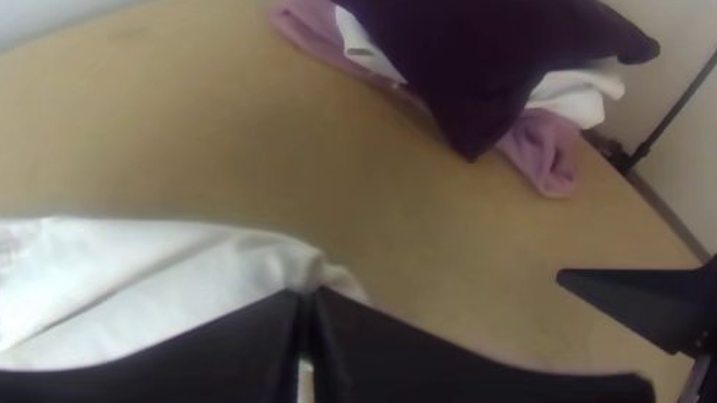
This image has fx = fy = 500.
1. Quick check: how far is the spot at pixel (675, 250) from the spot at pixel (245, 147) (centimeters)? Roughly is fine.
41 centimetres
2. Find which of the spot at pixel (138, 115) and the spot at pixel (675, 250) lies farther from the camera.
the spot at pixel (675, 250)
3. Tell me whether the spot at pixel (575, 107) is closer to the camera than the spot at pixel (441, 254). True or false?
false
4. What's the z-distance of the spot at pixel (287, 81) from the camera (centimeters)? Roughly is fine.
41 centimetres
